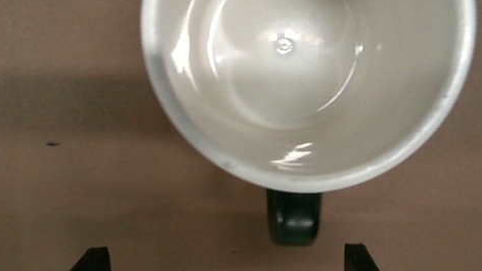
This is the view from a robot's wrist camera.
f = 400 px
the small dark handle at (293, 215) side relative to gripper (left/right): right
